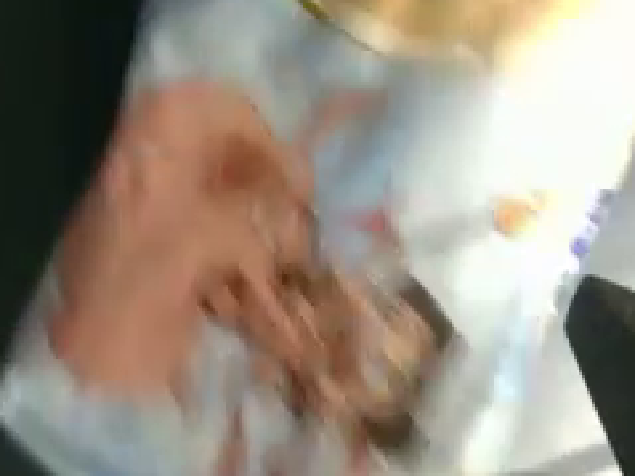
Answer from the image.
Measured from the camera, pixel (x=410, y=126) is 12.5 cm away.
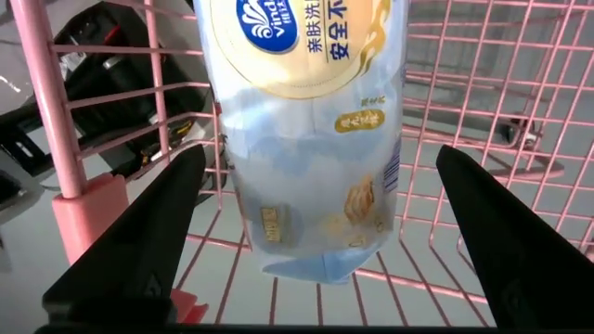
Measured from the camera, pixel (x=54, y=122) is 11.7 cm away.
